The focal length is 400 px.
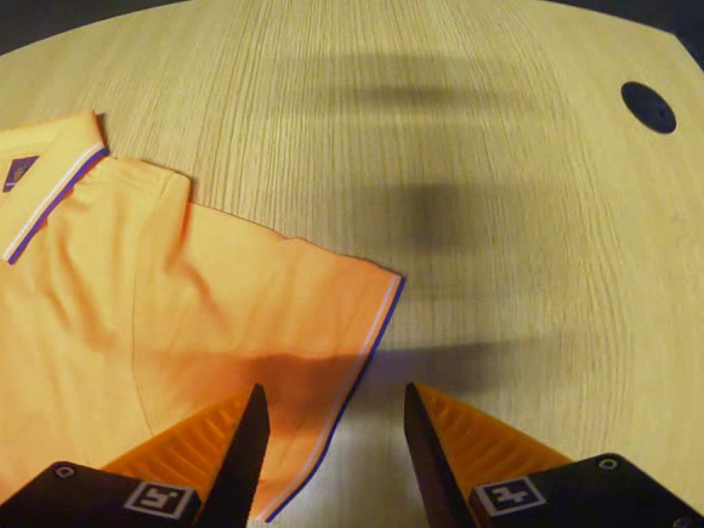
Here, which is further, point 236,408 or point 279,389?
point 279,389

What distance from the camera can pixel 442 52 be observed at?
0.203 meters

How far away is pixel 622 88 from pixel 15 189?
417mm

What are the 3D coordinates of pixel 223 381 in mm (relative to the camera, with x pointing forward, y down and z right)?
(159, 60, -55)

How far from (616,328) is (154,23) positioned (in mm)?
384

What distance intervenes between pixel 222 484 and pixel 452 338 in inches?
4.43

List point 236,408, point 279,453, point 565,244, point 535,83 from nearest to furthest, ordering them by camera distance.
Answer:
point 236,408, point 279,453, point 565,244, point 535,83

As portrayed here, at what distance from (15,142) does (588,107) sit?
397mm

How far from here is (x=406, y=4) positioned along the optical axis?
0.218 m

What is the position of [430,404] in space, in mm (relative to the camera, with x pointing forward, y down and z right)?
(127, 56, 28)

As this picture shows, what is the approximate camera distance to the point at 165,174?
183 mm

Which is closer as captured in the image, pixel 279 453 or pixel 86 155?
pixel 279 453

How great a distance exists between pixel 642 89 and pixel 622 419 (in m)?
0.245

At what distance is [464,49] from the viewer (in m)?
0.204

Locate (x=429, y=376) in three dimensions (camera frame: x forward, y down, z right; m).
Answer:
(0.159, 0.055, 0.033)

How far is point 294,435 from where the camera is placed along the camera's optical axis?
151 mm

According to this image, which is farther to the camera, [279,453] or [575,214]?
[575,214]

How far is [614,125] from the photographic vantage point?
7.38 inches

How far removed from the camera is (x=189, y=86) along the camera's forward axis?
0.664 feet

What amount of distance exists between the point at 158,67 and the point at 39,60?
16.4cm

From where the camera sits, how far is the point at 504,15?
8.50 inches

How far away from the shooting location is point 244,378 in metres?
0.160

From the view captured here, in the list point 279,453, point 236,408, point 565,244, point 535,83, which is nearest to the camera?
point 236,408
